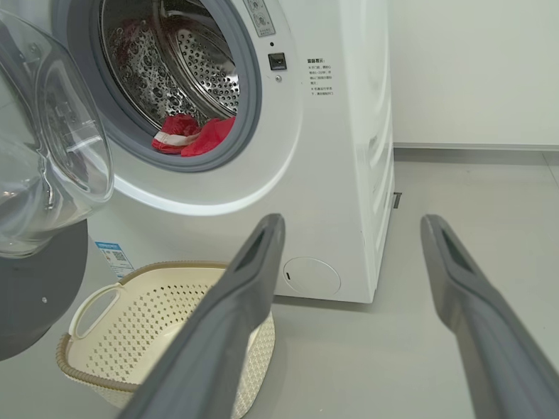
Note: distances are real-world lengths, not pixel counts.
What's the distance between the spot at <38, 271> and the spot at <335, 362>? Roughly is fine.
Answer:
42 cm
whats closer to the camera the spot at <334, 180> or the spot at <30, 172>
Answer:
the spot at <30, 172>
What is the distance between the camera and the spot at <167, 236>? Roughly is fine.
Answer:
69 cm
For this image, determine the depth of the spot at <38, 271>. Roughly is fine.
Answer:
42 cm
For the log: distance between the spot at <167, 236> and the spot at <30, 172>? Roughly is fine.
Answer:
32 cm
